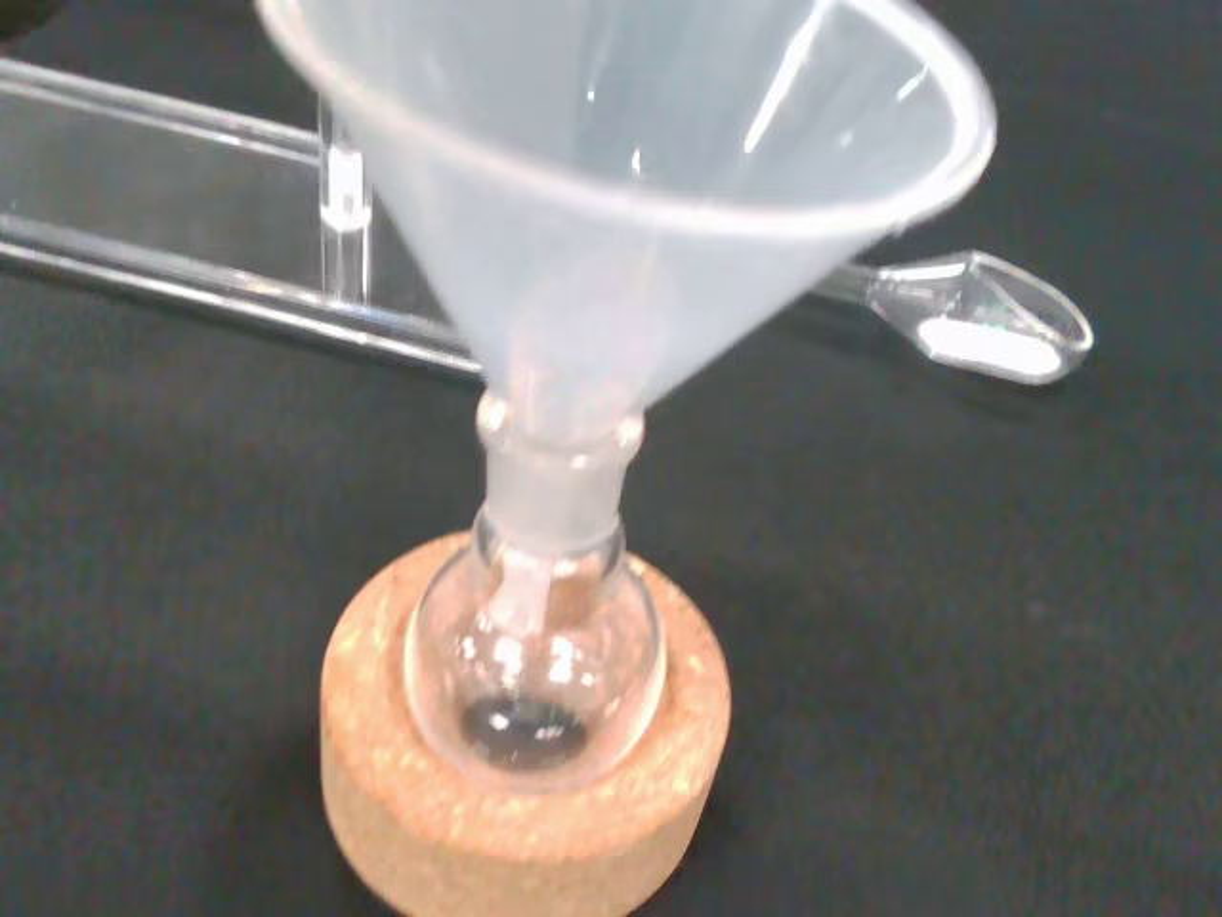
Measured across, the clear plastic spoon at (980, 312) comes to 3.8 centimeters.
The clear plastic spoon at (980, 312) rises 2.7 centimeters from the tabletop.
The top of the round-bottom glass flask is 9.3 centimeters above the tabletop.
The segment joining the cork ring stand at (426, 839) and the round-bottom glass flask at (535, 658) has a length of 3.5 centimeters.
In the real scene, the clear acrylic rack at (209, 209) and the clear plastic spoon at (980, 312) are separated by 25.2 centimeters, point to point.
